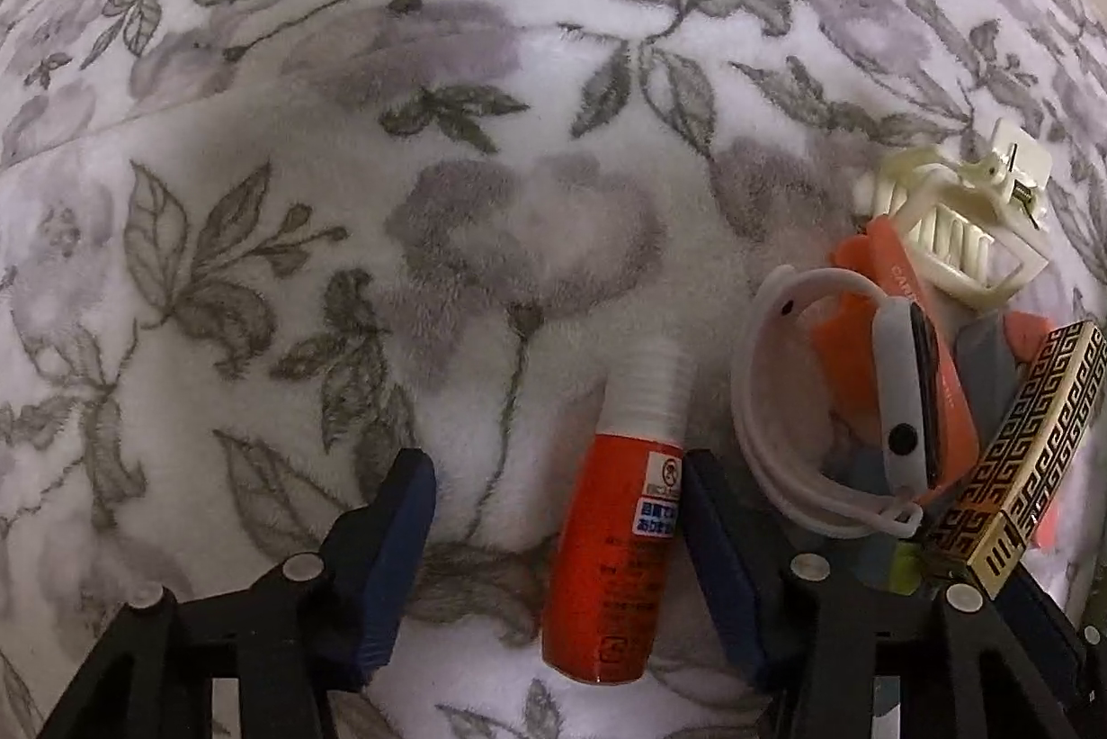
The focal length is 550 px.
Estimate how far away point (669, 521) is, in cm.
10.5
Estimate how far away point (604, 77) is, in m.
0.147
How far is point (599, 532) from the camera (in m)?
0.103
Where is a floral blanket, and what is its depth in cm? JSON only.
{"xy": [282, 151], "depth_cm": 13.9}
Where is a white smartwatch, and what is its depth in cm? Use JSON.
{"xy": [904, 396], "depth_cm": 8.3}
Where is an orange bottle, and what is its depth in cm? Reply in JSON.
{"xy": [618, 556], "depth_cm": 10.1}
